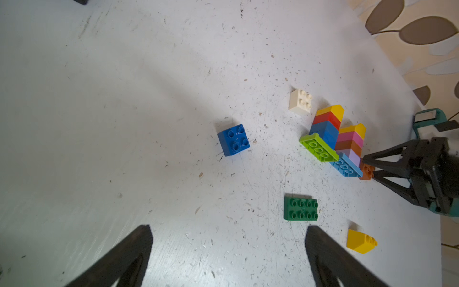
Suppose the blue square brick near column 233, row 136 and the long green lego brick near column 311, row 141 switched positions. On which side of the blue square brick near column 233, row 136 would the long green lego brick near column 311, row 141 then be, right or left?

left

To separate the long green lego brick near column 311, row 141 from the blue square brick near column 233, row 136 by inserting the gripper between them, on which side of the long green lego brick near column 311, row 141 does it enter in the image, left or right?

left

